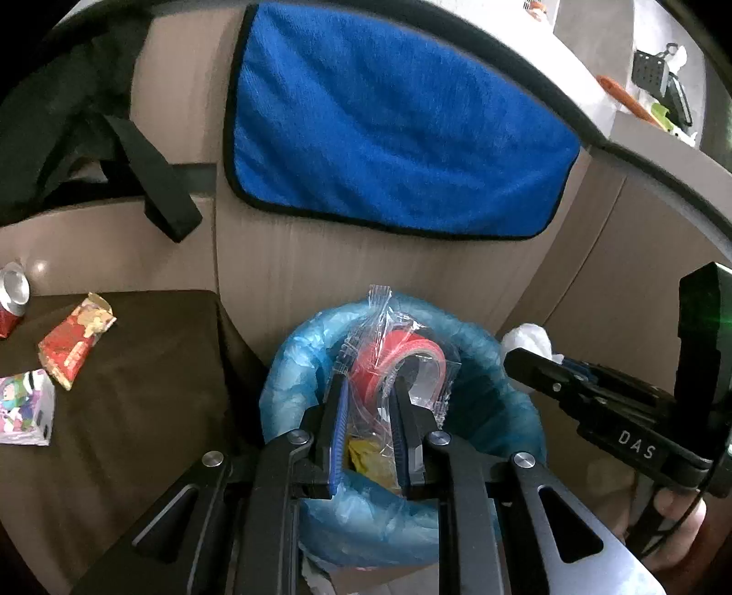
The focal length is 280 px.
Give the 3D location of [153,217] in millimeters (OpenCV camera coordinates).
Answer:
(-160, -68, 157)

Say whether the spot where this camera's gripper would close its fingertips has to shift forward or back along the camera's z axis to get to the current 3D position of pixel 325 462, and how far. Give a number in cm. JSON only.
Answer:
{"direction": "back", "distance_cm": 6.4}

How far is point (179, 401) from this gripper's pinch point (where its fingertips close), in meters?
0.133

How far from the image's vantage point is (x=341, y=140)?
17.3cm

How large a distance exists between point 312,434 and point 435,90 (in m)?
0.230

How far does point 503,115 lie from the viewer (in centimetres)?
18.4

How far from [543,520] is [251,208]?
24.2 cm

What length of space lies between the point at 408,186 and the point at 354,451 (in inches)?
11.03

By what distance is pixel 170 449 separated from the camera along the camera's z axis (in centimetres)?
12.8

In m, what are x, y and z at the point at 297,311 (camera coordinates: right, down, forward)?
(-0.071, 0.002, 0.285)

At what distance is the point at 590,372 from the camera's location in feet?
0.462

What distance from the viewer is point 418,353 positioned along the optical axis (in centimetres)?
14.1

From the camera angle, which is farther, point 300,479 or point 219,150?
point 219,150

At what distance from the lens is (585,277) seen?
288 millimetres

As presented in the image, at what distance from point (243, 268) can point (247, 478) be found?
0.208 metres

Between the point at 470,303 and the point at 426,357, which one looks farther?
the point at 470,303

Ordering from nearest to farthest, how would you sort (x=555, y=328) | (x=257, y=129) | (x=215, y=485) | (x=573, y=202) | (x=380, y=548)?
(x=215, y=485) → (x=380, y=548) → (x=257, y=129) → (x=573, y=202) → (x=555, y=328)

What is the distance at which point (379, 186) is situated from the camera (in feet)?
0.674

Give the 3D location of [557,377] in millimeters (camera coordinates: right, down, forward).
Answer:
(101, 36, 123)

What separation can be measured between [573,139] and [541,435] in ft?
1.061

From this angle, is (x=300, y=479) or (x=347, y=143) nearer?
(x=300, y=479)

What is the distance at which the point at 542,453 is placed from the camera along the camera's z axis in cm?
18.4

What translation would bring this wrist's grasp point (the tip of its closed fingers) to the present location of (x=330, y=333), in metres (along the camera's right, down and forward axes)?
(-0.031, -0.014, 0.112)

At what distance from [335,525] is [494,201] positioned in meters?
0.298

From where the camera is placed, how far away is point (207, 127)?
14.7cm

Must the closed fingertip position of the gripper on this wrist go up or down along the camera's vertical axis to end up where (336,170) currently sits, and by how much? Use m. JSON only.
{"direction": "up", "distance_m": 0.135}

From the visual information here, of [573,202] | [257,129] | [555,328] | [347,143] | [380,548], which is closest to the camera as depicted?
[380,548]
